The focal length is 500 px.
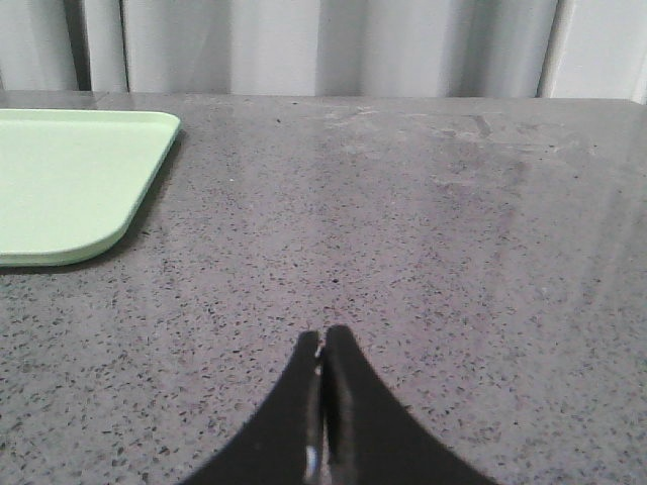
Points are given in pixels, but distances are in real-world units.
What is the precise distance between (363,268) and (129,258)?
13.2 cm

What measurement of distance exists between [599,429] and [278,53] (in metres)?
0.55

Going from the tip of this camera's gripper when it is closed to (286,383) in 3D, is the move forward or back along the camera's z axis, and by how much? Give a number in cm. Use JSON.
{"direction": "back", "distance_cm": 2.9}

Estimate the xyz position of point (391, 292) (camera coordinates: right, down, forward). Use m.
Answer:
(0.038, 0.033, 0.264)

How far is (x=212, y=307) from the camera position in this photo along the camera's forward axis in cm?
24.6

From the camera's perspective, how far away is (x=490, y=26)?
625 mm

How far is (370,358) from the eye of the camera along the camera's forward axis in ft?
0.72

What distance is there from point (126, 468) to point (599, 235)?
1.001ft

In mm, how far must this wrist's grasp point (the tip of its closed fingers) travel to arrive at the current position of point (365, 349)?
112

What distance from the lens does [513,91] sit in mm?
655

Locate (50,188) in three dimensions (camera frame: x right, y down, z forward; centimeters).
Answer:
(-19.0, -3.0, 35.3)

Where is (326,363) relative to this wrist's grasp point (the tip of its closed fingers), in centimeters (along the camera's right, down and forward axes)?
(-0.2, -0.7, -2.2)

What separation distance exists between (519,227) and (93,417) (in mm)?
272

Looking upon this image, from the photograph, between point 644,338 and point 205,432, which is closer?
point 205,432

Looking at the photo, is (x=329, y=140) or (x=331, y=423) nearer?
(x=331, y=423)

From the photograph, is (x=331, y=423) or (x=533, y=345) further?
(x=533, y=345)

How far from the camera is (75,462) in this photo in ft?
0.56

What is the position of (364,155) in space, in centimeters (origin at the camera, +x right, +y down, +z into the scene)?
(4.0, -6.8, 44.8)

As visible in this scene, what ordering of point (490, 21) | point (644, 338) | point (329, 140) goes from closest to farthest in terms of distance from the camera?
point (644, 338), point (329, 140), point (490, 21)

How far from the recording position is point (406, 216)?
34.3 centimetres

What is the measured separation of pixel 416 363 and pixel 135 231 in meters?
0.19

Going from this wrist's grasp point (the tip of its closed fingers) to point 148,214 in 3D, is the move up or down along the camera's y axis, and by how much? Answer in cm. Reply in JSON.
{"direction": "up", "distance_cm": 4.3}

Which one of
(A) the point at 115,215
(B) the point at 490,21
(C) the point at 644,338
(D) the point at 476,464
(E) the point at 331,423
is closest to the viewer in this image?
(E) the point at 331,423

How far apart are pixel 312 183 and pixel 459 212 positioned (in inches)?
4.44

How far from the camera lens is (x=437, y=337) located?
23.3cm

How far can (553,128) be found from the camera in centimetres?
53.7

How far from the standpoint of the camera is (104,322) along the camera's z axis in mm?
234
